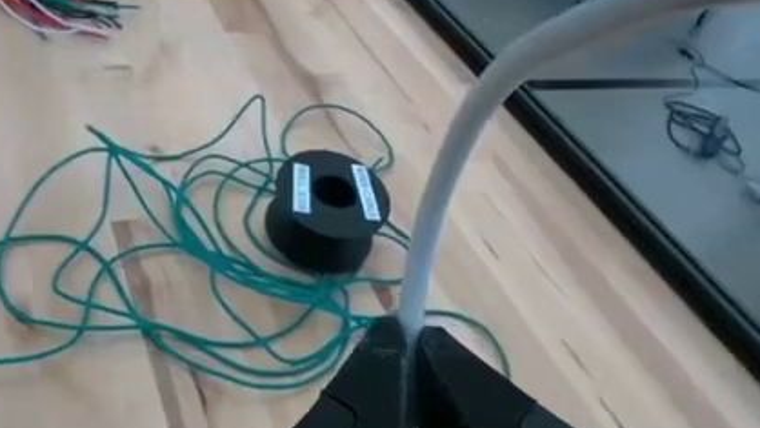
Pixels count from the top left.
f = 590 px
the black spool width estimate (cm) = 6
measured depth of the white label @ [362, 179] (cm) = 35
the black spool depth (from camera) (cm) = 32
